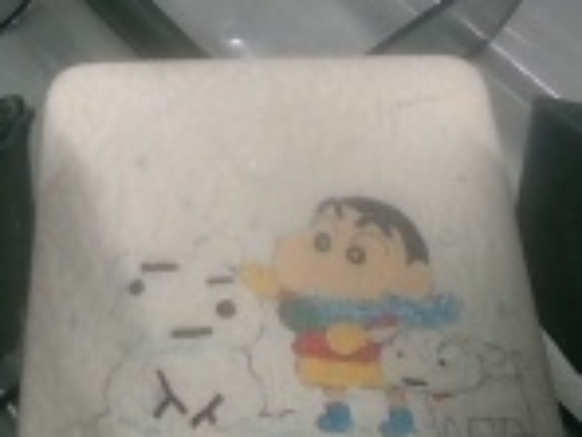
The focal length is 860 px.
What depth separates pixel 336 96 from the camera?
0.310 ft

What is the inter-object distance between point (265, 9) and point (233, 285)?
0.09 m

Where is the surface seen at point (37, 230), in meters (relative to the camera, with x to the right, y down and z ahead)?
(-0.027, 0.001, 0.088)

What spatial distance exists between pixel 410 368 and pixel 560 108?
0.03 m

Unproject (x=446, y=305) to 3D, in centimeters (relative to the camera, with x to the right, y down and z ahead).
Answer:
(1.5, 0.8, 8.6)

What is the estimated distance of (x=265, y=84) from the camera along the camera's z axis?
0.10 metres

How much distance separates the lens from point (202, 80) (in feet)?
0.31

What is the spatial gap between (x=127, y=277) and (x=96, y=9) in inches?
3.31

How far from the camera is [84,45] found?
0.15 m

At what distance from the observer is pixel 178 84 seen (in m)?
0.09

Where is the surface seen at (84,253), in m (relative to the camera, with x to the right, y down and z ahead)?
(-0.021, 0.004, 0.086)

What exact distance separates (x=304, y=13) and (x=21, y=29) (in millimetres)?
52

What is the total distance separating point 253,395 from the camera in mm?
81

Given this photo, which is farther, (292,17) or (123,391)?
(292,17)

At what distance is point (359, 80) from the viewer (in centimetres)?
9.6

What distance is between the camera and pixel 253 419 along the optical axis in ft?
0.27

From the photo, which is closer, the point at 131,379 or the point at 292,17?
the point at 131,379

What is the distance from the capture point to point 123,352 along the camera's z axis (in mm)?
83
